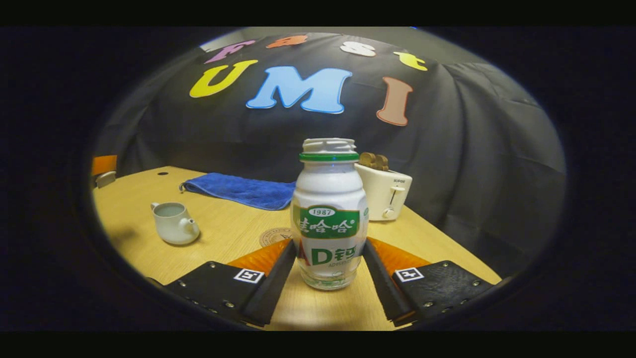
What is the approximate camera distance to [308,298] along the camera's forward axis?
0.125m

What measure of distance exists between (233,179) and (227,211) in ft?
0.520

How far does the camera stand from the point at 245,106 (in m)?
0.427

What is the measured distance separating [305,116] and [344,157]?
18.04 inches

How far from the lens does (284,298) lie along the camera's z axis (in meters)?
0.117

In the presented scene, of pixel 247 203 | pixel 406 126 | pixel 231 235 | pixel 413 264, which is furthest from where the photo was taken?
pixel 406 126

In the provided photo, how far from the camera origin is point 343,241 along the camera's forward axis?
10.3cm

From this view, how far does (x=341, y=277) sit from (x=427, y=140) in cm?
66.0

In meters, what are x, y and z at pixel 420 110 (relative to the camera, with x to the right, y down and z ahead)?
(0.445, -0.402, 0.427)

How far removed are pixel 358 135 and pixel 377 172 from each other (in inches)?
9.46

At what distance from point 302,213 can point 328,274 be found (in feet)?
0.236

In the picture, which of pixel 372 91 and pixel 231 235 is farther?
pixel 372 91

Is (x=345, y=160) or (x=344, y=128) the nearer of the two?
(x=345, y=160)

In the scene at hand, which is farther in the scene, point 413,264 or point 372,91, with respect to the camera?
point 372,91

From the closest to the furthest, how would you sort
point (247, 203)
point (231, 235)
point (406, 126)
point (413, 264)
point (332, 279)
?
point (413, 264) → point (332, 279) → point (231, 235) → point (247, 203) → point (406, 126)

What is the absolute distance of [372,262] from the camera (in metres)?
0.099

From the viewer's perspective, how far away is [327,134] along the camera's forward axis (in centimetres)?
48.6

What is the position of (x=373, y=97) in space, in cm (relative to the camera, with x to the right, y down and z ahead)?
(21.0, -40.7, 42.9)

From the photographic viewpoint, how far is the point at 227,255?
0.157m

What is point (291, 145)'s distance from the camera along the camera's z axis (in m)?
0.497

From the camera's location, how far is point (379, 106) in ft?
1.452

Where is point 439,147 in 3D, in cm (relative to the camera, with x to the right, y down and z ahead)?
(54.8, -22.1, 46.4)

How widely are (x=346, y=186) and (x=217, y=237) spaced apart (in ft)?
0.712
